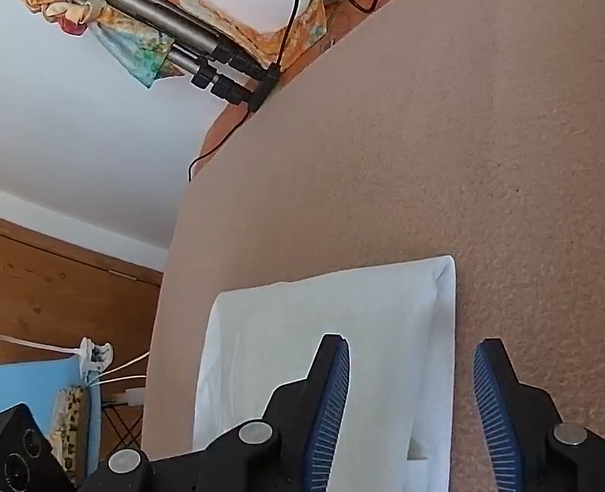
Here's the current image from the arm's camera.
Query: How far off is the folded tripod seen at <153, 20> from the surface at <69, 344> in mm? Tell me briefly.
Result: About 1499 millimeters, straight-line.
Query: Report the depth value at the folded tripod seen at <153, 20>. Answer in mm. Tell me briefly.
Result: 397 millimeters from the camera.
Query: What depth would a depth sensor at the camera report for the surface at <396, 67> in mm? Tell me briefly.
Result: Estimated at 243 millimeters.
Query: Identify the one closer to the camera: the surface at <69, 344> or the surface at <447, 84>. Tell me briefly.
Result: The surface at <447, 84> is closest.
